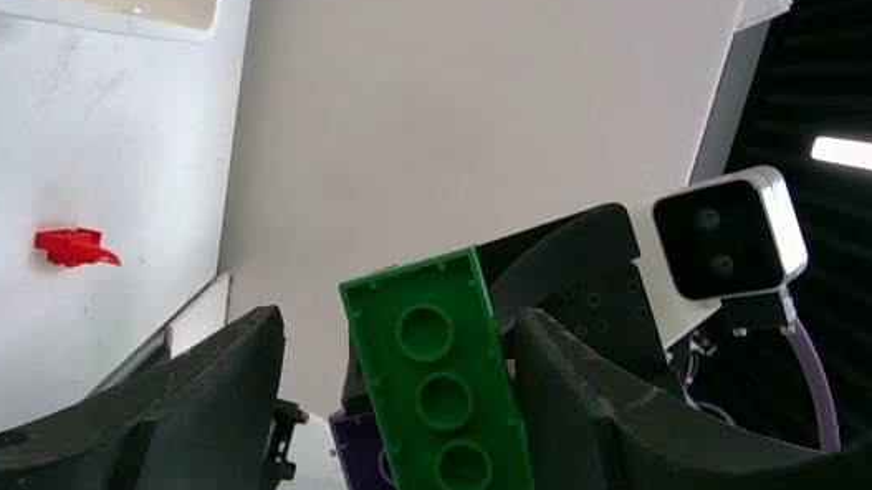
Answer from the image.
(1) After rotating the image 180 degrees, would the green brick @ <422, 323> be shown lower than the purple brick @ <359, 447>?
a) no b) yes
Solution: b
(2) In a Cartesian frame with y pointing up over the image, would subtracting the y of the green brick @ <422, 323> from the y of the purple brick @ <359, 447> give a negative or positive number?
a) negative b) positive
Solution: a
